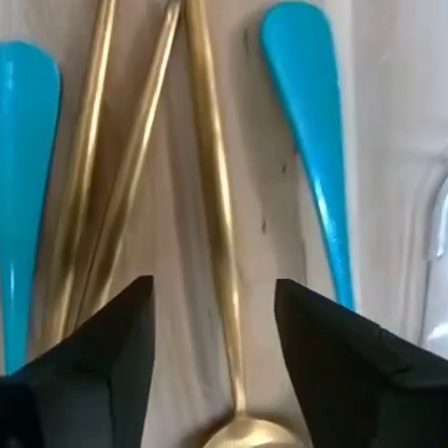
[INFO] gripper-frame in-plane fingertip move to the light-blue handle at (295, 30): 0.02 m to the right, 0.07 m up.
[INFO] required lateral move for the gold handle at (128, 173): Left.
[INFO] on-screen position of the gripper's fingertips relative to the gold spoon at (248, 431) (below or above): Above.
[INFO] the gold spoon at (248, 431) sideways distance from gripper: 0.01 m to the right.
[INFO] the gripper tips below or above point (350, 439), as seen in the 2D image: Above.
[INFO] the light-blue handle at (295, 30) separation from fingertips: 0.08 m.
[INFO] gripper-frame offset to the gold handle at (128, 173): 0.03 m to the left, 0.03 m up, 0.02 m forward.
